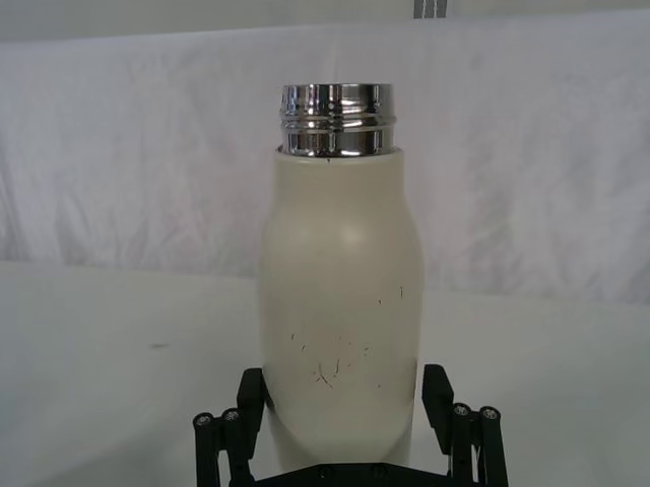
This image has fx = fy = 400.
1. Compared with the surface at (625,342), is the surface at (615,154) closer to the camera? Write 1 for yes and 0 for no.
0
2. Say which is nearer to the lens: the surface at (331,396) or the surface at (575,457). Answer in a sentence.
Looking at the surface at (331,396) and the surface at (575,457), the camera sits closer to the surface at (331,396).
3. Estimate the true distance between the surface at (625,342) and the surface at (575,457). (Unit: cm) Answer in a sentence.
The Euclidean distance from the surface at (625,342) to the surface at (575,457) measures 17.1 cm.
